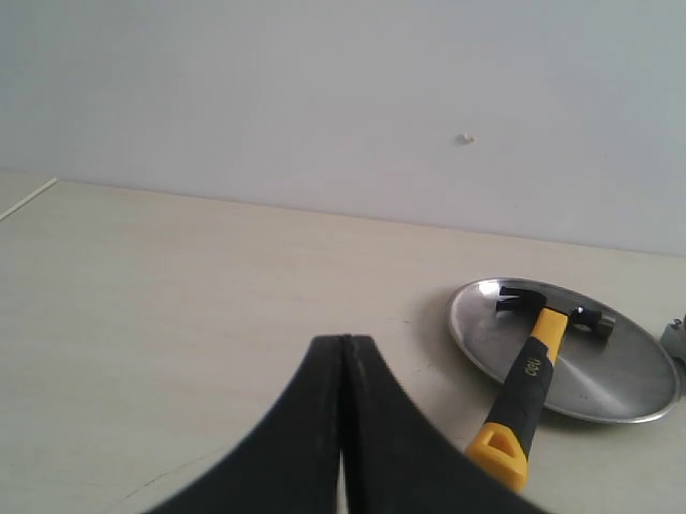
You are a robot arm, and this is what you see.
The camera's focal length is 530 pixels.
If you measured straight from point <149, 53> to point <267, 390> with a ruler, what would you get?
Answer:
around 42.8 cm
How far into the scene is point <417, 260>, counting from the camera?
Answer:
around 62.2 cm
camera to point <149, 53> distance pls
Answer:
around 61.8 cm
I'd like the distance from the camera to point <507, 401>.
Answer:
around 33.3 cm
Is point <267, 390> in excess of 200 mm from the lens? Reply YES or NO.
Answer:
YES
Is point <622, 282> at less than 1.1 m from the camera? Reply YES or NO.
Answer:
YES
